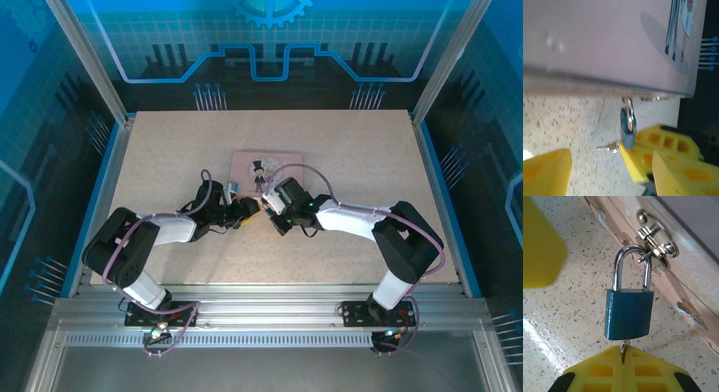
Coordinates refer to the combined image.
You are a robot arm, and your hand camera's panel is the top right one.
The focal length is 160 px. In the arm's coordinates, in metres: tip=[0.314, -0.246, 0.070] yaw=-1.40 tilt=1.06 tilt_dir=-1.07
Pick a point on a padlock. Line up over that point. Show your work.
Padlock: pixel (626, 126)
Going straight down, the gripper lands at: (547, 134)
Gap right in the picture ≈ 0.027 m
Gap up in the picture ≈ 0.009 m
Picture right, in the arm's axes = (cos(yaw), sin(yaw)) = (cos(-1.40), sin(-1.40)) = (0.170, -0.985)
Picture up, in the arm's axes = (-sin(yaw), cos(yaw)) = (0.985, 0.170)
Move = gap right · picture right + gap up · picture up = 0.027 · (0.170, -0.985) + 0.009 · (0.985, 0.170) = (0.013, -0.025) m
Goal = tip + move = (0.314, -0.246) + (0.013, -0.025) = (0.327, -0.271) m
Length of the move = √(0.013² + (-0.025)²) = 0.028 m
Already lined up (within 0.02 m)? 0.028 ≥ 0.02, so no
